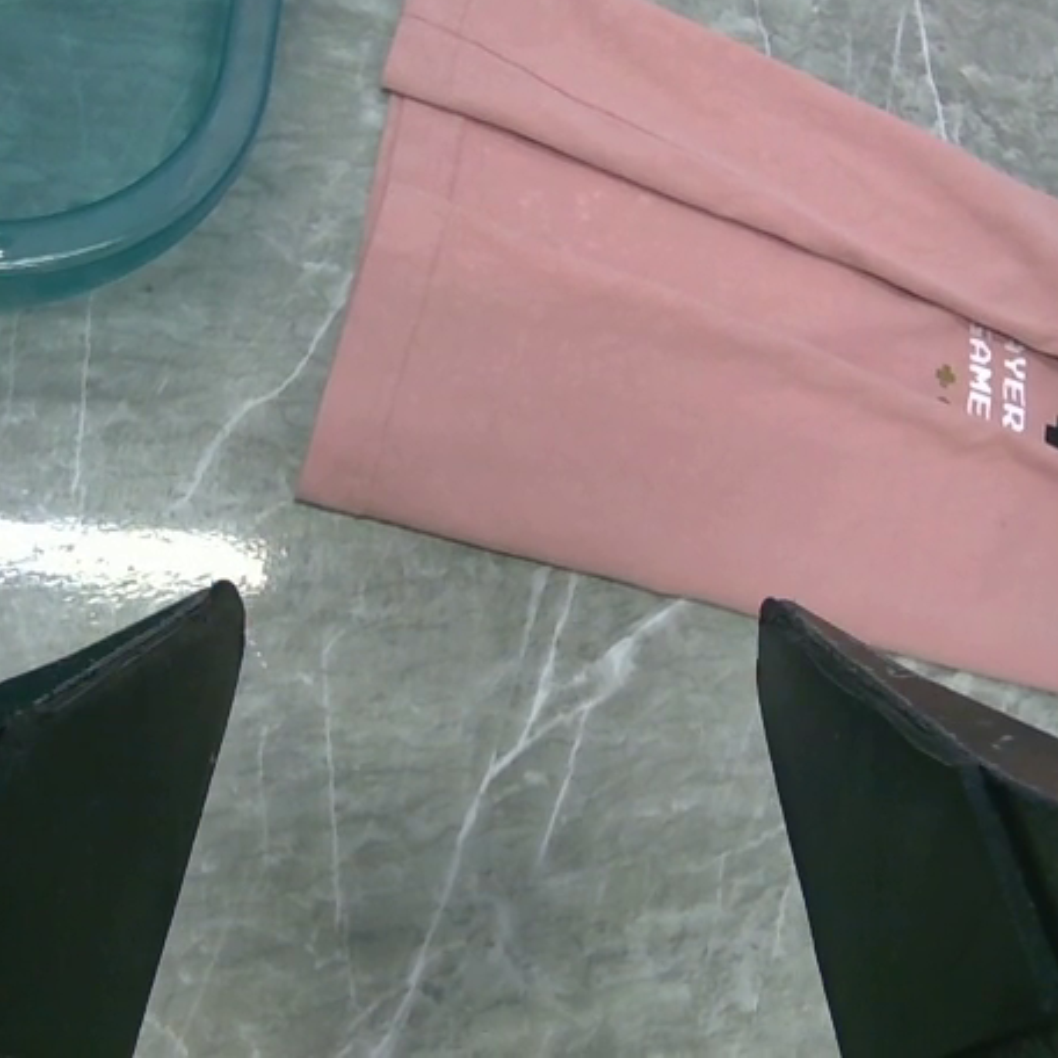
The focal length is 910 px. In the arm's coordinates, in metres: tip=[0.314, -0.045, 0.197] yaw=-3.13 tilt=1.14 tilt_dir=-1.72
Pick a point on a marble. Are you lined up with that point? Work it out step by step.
Marble: at (493, 831)
Going straight down, the gripper lands at: (348, 668)
Offset right in the picture ≈ 0.055 m
Offset up in the picture ≈ -0.057 m
Picture right, in the arm's axes = (cos(yaw), sin(yaw)) = (cos(-3.13), sin(-3.13)) = (-1.000, -0.012)
Picture up, in the arm's axes = (-sin(yaw), cos(yaw)) = (0.012, -1.000)
Move = offset right × picture right + offset up × picture up = 0.055 × (-1.000, -0.012) + (-0.057) × (0.012, -1.000) = (-0.056, 0.056) m
New position = tip + move = (0.314, -0.045) + (-0.056, 0.056) = (0.258, 0.011) m
Length of the move = √((-0.056)² + 0.056²) = 0.079 m
Lined up (within 0.02 m)? 0.079 ≥ 0.02, so no
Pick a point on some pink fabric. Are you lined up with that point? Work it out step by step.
Pink fabric: at (667, 349)
Going straight down, the gripper lands at: (348, 668)
Offset right in the picture ≈ 0.123 m
Offset up in the picture ≈ 0.135 m
Picture right, in the arm's axes = (cos(yaw), sin(yaw)) = (cos(-3.13), sin(-3.13)) = (-1.000, -0.012)
Picture up, in the arm's axes = (-sin(yaw), cos(yaw)) = (0.012, -1.000)
Move = offset right × picture right + offset up × picture up = 0.123 × (-1.000, -0.012) + 0.135 × (0.012, -1.000) = (-0.121, -0.136) m
New position = tip + move = (0.314, -0.045) + (-0.121, -0.136) = (0.193, -0.181) m
Length of the move = √((-0.121)² + (-0.136)²) = 0.182 m
Lined up (within 0.02 m)? 0.182 ≥ 0.02, so no
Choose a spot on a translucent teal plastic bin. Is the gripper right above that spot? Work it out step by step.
Translucent teal plastic bin: at (22, 117)
Going straight down, the gripper lands at: (348, 668)
Offset right in the picture ≈ -0.127 m
Offset up in the picture ≈ 0.186 m
Picture right, in the arm's axes = (cos(yaw), sin(yaw)) = (cos(-3.13), sin(-3.13)) = (-1.000, -0.012)
Picture up, in the arm's axes = (-sin(yaw), cos(yaw)) = (0.012, -1.000)
Move = offset right × picture right + offset up × picture up = -0.127 × (-1.000, -0.012) + 0.186 × (0.012, -1.000) = (0.129, -0.184) m
New position = tip + move = (0.314, -0.045) + (0.129, -0.184) = (0.443, -0.229) m
Length of the move = √(0.129² + (-0.184)²) = 0.225 m
Lined up (within 0.02 m)? 0.225 ≥ 0.02, so no
